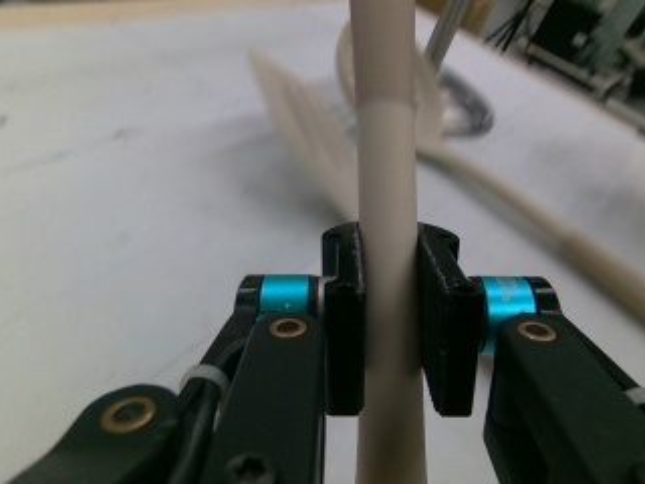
Which one's further back, the surface at (351, 210) or the handle seen at (385, 152)? the surface at (351, 210)
Tell me which of the surface at (561, 27) and the surface at (468, 156) is more distant from the lens. the surface at (561, 27)
Estimate depth: the surface at (41, 388). 148 mm
How far would I have to move to get from the handle seen at (385, 152) to the surface at (351, 210) in a straight line? 143 mm
Please tell me the depth of the surface at (539, 190) as seen from the camera. 330 mm
Given the surface at (250, 186) and the surface at (214, 243), return the one farther from the camera. the surface at (250, 186)
distance the surface at (539, 190) and the surface at (468, 156) 60 mm
